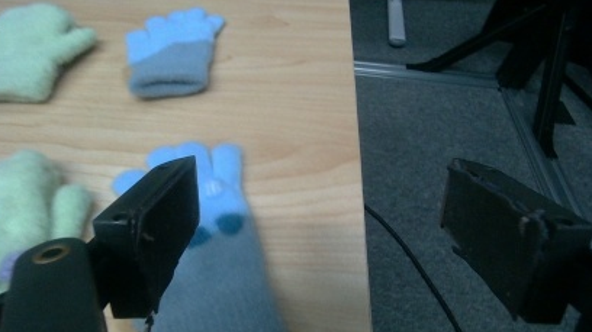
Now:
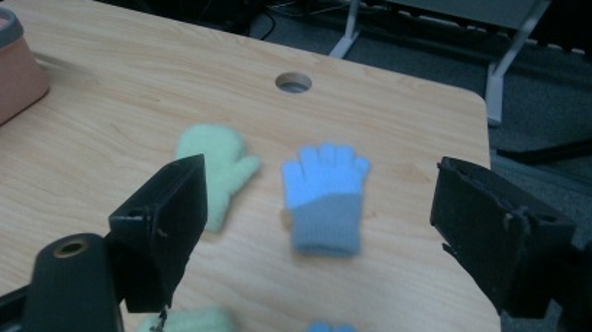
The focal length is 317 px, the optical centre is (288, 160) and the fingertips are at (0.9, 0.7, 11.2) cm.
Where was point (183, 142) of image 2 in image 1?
out of view
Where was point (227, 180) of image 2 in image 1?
[50, 49]
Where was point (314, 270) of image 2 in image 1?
[160, 111]
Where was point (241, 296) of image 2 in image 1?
[75, 148]
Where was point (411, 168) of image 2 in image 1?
[269, 19]
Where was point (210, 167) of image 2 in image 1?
[28, 40]
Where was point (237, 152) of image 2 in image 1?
[63, 24]
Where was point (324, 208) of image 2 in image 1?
[166, 54]
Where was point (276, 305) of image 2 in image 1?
[116, 147]
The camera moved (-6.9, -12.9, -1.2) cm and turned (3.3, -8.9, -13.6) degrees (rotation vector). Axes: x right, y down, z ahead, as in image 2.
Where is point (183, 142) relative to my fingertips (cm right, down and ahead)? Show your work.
In image 1: out of view, so can't triangulate
Depth by eye ≈ 31.9 cm
Right of the camera = (x - centre x) · depth / focal length = (183 - 288) · 31.9 / 317 = -10.6 cm
Down from the camera = (y - centre y) · depth / focal length = (142 - 160) · 31.9 / 317 = -1.8 cm
From the fingertips = (right, down, depth) - fingertips = (-10.6, -1.8, 31.9) - (0.9, 0.7, 11.2) = (-11.5, -2.5, 20.7) cm
Between the fingers? no
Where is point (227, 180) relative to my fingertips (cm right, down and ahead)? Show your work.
In image 1: (50, 49)
Lens distortion: small
Corrected for the turn = (50, 49) rotated by (-3.3, 8.9, 13.6) degrees = (149, 36)
Shift in y = 36 - 180 = -144 px
Pixels from centre = 36 - 160 = -124 px
Depth = (focal length · move down - pixels from centre · move ahead) / shift = (317 · (-12.9) - (-124) · (-1.2)) / (-144) = (-4089.3 - 148.8) / (-144) = -4238.1 / (-144) = 29.4 cm
Right of the camera = (x - centre x) · depth / focal length = (227 - 288) · 29.4 / 317 = -5.7 cm
Down from the camera = (y - centre y) · depth / focal length = (180 - 160) · 29.4 / 317 = 1.9 cm
From the fingertips = (right, down, depth) - fingertips = (-5.7, 1.9, 29.4) - (0.9, 0.7, 11.2) = (-6.6, 1.2, 18.2) cm
Between the fingers? no
